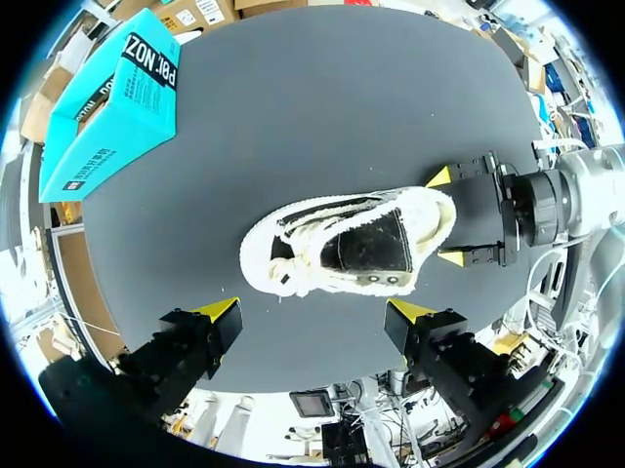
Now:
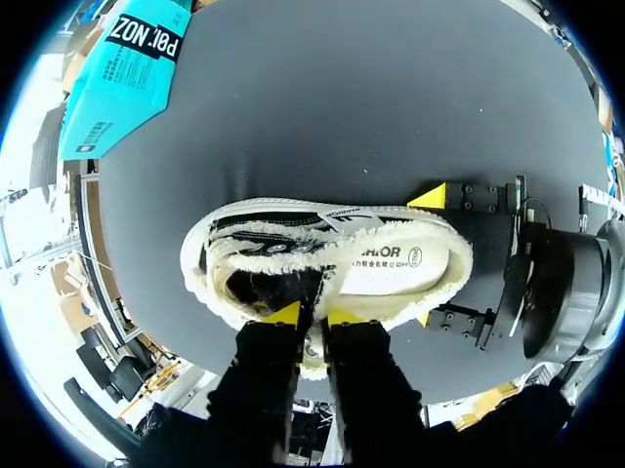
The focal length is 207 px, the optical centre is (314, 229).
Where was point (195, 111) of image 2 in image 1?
[214, 136]
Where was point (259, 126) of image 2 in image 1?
[285, 145]
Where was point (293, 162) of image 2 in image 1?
[319, 169]
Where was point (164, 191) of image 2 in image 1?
[186, 215]
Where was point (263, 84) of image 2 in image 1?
[280, 112]
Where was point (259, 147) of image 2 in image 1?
[289, 161]
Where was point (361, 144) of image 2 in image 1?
[364, 151]
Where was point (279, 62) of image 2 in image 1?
[290, 94]
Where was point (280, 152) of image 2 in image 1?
[308, 163]
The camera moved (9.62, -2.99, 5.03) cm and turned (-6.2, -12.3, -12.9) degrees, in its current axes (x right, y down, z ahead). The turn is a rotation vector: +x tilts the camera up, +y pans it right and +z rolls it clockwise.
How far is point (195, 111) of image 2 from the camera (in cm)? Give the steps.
Same point in image 1: (214, 136)
Lens distortion: too large to triangulate
Depth by eye ≈ 19.4 cm
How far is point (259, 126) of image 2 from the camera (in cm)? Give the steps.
Same point in image 1: (285, 145)
Lens distortion: too large to triangulate
Depth by eye ≈ 18.1 cm
